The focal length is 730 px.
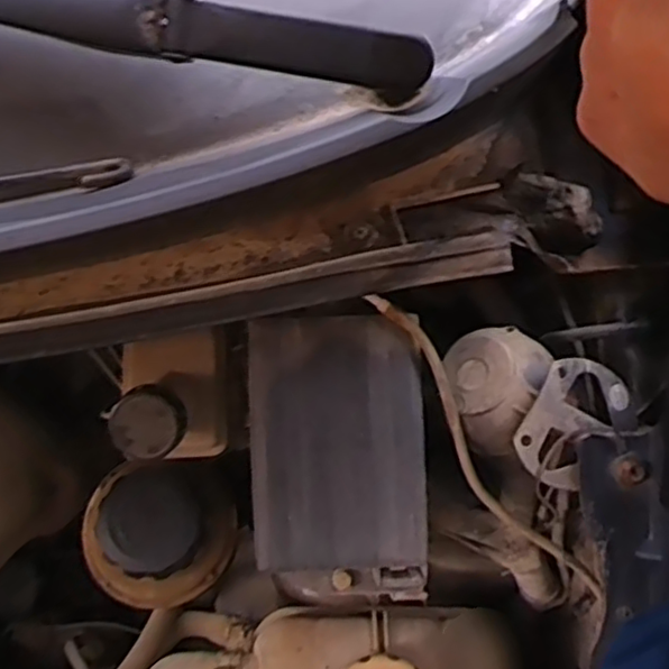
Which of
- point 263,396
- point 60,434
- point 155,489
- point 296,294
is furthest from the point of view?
point 60,434

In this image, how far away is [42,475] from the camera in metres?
0.727

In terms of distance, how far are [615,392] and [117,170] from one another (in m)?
0.276

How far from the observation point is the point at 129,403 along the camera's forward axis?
400 millimetres

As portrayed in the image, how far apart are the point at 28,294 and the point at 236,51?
14.4 centimetres

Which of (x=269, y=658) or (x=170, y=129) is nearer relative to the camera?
(x=170, y=129)

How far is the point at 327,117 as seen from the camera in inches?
14.81

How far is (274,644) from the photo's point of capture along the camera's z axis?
17.59 inches

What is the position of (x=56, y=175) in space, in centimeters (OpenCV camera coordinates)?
(-13.5, -7.7, 35.7)

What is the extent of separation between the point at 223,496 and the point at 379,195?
219mm

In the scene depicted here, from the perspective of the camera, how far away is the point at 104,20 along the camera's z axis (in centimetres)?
31.6

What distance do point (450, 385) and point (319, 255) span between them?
0.372 ft

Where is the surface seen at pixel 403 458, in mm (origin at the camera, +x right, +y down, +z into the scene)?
(38, 69, 407)

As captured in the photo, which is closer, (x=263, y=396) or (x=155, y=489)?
(x=263, y=396)

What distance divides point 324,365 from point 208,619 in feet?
1.014

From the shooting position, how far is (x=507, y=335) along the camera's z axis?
16.47 inches

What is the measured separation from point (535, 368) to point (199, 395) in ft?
0.665

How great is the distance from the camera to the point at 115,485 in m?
0.451

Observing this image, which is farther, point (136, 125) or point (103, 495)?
point (103, 495)

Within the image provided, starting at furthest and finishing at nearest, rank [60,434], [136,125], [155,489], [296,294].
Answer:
[60,434]
[155,489]
[136,125]
[296,294]

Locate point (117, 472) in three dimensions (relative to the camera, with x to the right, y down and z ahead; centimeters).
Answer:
(-13.9, 8.8, 46.9)

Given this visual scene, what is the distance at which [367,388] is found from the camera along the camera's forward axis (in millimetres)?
404

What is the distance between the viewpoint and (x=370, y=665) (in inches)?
15.75
